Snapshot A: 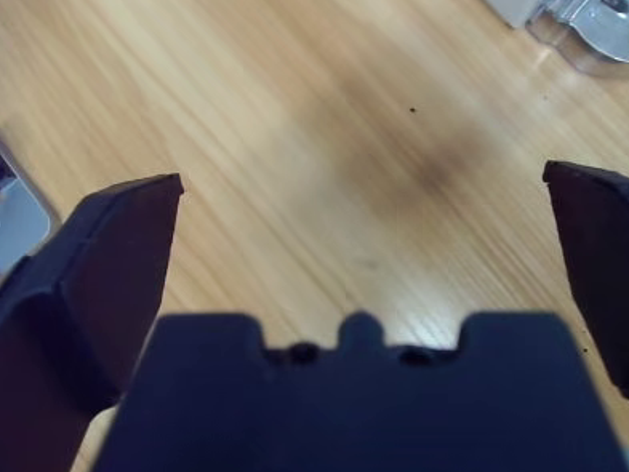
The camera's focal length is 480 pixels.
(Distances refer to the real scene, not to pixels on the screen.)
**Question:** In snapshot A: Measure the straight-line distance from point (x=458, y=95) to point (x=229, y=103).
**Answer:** 5.2 in

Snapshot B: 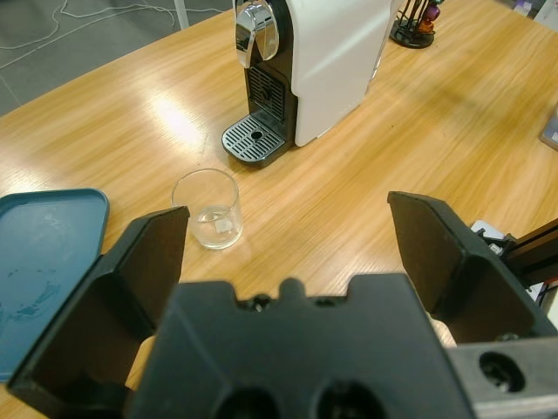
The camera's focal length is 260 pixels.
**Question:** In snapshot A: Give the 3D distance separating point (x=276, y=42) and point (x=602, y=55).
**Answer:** 7.1 in

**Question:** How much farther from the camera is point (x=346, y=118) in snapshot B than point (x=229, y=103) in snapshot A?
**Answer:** 7.4 in

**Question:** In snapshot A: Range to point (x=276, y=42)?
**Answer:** 10.8 in

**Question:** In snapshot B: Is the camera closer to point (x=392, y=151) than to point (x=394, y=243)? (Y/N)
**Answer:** N

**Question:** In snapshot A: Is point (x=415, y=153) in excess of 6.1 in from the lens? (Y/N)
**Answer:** Y

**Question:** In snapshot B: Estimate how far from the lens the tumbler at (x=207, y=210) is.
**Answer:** 14.5 in

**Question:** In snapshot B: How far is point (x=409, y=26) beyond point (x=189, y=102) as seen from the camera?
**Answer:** 4.2 in

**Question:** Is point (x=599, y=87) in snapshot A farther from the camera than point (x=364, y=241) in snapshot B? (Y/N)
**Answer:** N

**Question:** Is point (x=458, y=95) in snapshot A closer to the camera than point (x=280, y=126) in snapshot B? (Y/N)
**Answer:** Y

